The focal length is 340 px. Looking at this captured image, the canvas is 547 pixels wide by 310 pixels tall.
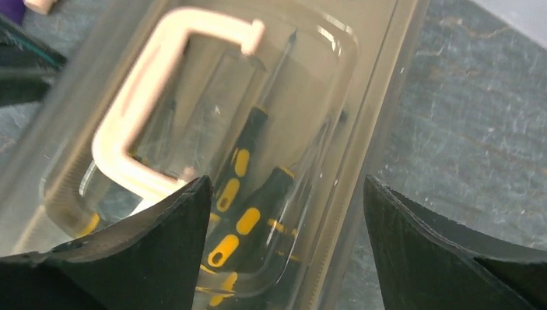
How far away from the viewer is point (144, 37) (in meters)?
0.214

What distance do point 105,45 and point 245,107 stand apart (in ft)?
0.339

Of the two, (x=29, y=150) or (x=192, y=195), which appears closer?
(x=192, y=195)

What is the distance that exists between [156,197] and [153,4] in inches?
5.18

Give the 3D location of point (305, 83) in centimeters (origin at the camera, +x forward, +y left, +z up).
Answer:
(20.0, -1.9, 4.3)

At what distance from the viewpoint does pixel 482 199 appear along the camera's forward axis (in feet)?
1.297

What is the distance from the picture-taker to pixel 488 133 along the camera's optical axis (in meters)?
0.416

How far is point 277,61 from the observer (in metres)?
0.204

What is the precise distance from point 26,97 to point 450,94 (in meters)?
0.471

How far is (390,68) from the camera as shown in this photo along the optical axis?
0.201 metres

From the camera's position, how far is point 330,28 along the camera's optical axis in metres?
0.208

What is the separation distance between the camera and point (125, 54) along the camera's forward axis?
0.697 feet

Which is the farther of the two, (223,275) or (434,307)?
(223,275)

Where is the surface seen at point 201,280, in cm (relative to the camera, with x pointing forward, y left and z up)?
(20.2, 4.2, -7.4)

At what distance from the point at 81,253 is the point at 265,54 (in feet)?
0.528

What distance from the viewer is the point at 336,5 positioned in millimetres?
213

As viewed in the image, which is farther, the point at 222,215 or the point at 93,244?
the point at 222,215

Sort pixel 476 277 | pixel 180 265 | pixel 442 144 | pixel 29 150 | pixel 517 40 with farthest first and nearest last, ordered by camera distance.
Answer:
pixel 517 40 > pixel 442 144 > pixel 29 150 > pixel 180 265 > pixel 476 277

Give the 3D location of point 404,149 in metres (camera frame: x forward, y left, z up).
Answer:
(0.408, -0.163, 0.006)

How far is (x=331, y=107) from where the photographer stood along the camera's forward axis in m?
0.196

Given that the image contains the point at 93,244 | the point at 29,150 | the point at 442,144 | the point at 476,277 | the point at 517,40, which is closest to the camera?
the point at 476,277

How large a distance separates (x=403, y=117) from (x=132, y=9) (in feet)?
1.069

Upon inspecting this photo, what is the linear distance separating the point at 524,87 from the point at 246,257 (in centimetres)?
45.0
